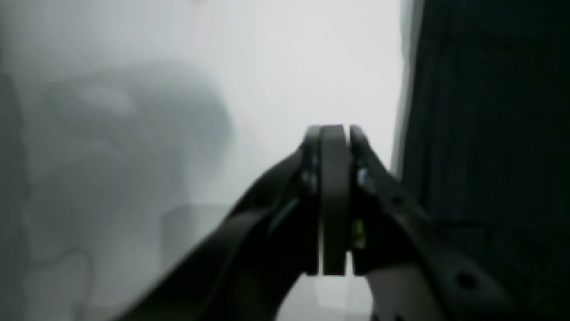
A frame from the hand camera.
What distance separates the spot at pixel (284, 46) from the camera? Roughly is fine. 19 cm.
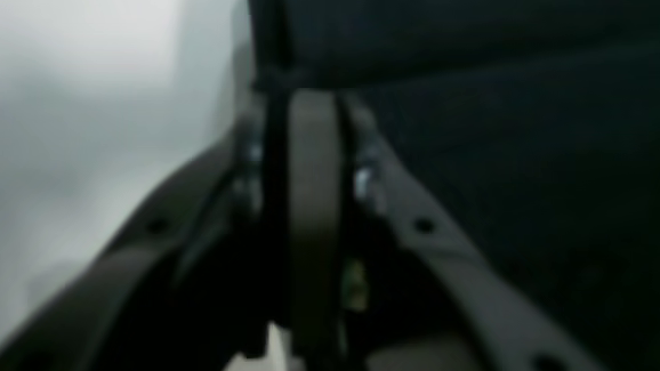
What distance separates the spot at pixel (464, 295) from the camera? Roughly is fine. 7 cm.
